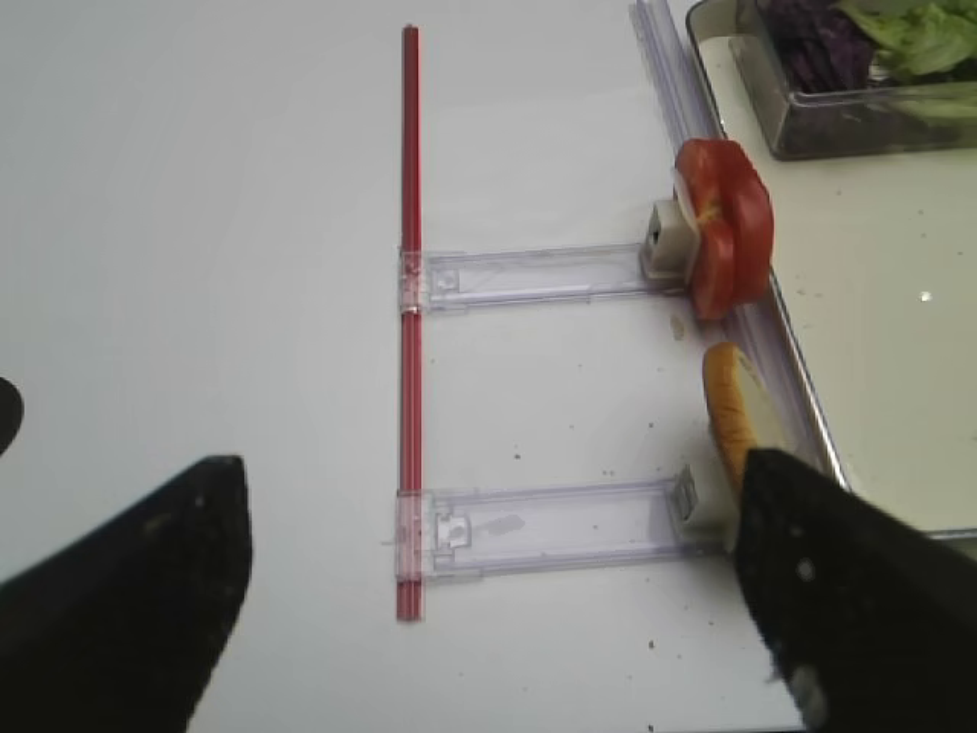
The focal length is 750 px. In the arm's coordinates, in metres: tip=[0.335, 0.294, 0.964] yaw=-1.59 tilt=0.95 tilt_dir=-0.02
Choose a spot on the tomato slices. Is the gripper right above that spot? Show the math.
Tomato slices: pixel (721, 228)
Spot straight below the gripper: (491, 692)
Error right in the image ≈ 0.108 m
Error up in the image ≈ 0.183 m
Image right, in the arm's axes = (cos(yaw), sin(yaw)) = (cos(-1.59), sin(-1.59)) = (-0.019, -1.000)
Image up, in the arm's axes = (-sin(yaw), cos(yaw)) = (1.000, -0.019)
Move = error right × image right + error up × image up = 0.108 × (-0.019, -1.000) + 0.183 × (1.000, -0.019) = (0.181, -0.111) m
Goal = tip + move = (0.335, 0.294) + (0.181, -0.111) = (0.516, 0.183) m
Length of the move = √(0.181² + (-0.111)²) = 0.212 m
Lined up (within 0.02 m)? 0.212 ≥ 0.02, so no
